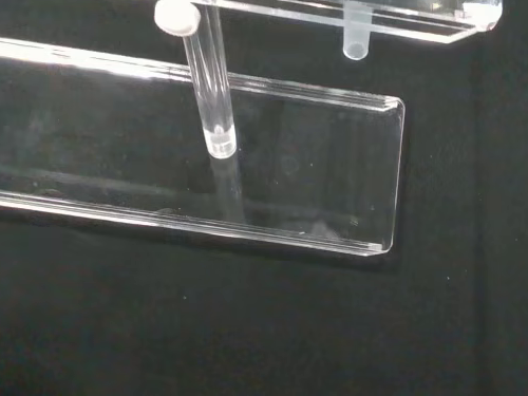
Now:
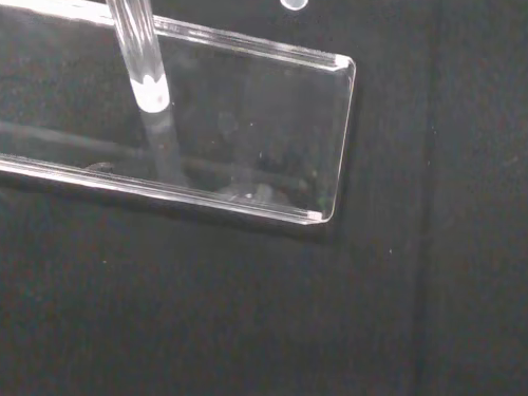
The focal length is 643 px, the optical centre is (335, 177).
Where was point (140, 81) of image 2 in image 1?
[212, 131]
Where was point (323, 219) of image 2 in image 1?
[383, 250]
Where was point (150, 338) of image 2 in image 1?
[229, 368]
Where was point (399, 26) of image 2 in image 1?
[442, 66]
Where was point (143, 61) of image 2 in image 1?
[215, 112]
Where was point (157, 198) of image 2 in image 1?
[228, 236]
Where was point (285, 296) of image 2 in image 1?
[351, 324]
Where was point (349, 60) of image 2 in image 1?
[397, 101]
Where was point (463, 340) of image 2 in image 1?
[524, 361]
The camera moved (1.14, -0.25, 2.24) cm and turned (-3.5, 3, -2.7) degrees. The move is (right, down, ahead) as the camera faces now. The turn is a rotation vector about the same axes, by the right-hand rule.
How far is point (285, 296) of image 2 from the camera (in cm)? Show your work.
In image 1: (351, 324)
Lens distortion: small
With the camera's turn undone = (351, 324) rotated by (3.5, -3, 2.7) degrees = (311, 283)
Shift in x = 311 - 285 = 26 px
Pixels from centre = 311 - 335 = -24 px
Depth = (focal length * move right - pixels from centre * move ahead) / shift = (643 * 1.14 - (-24) * 2.24) / 26 = (733.02 - (-53.76)) / 26 = 786.78 / 26 = 30.3 cm
